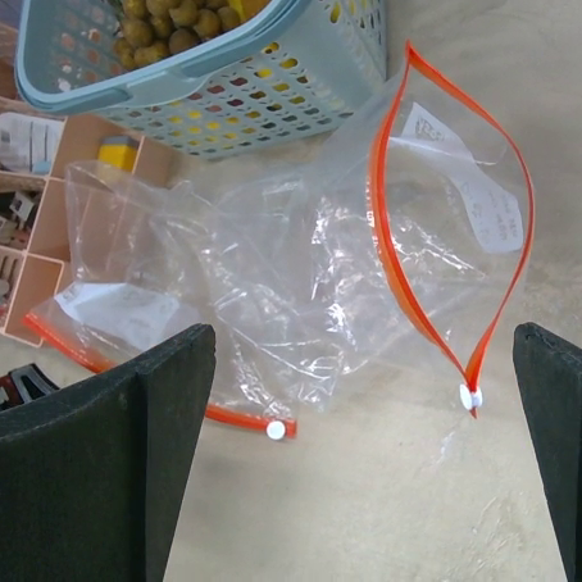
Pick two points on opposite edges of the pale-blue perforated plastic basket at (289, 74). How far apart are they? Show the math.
Real span ≈ 30.2 cm
Opposite edges: (17, 62), (385, 62)
Span in the image = 385 - 17 = 368 px
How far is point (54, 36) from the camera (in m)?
0.43
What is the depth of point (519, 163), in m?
0.40
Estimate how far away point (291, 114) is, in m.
0.43
